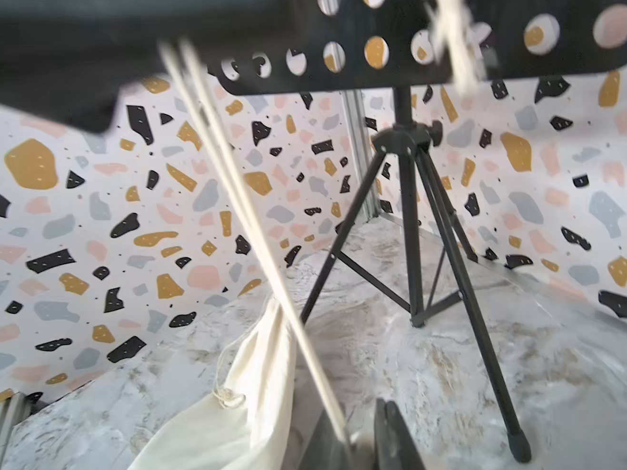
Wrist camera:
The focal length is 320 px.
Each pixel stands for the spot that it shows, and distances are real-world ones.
| line length point column 620, row 208 to point column 323, row 181 | 541mm. |
| closest to lens, point column 620, row 208 or point column 329, row 239 | Point column 620, row 208. |
| real distance point column 578, row 128 to point column 75, row 246 | 753mm. |
| depth at point column 75, row 246 | 581mm. |
| depth reading for point column 578, row 128 | 351mm. |
